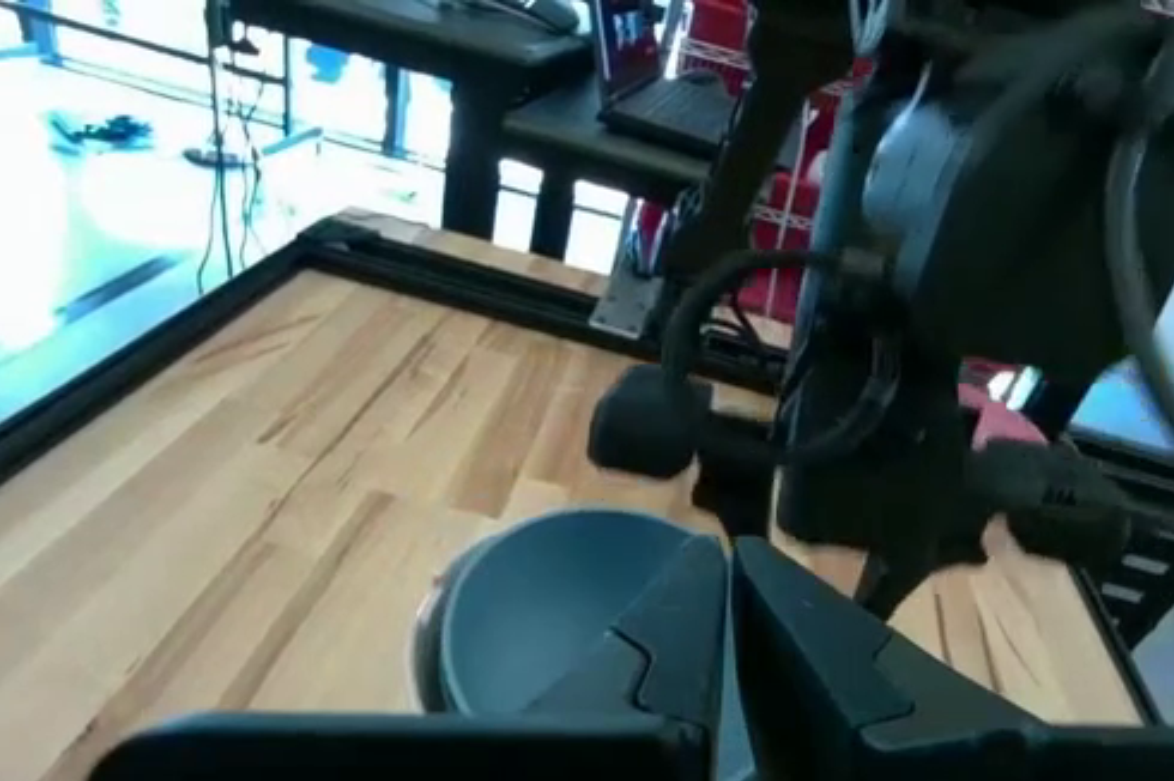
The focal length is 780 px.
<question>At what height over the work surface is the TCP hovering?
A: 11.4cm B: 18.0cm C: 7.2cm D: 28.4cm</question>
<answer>D: 28.4cm</answer>
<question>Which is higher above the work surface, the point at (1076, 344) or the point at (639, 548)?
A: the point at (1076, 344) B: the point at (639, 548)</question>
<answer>A: the point at (1076, 344)</answer>
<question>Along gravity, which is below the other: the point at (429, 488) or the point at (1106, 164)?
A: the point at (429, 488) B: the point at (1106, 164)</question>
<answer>A: the point at (429, 488)</answer>
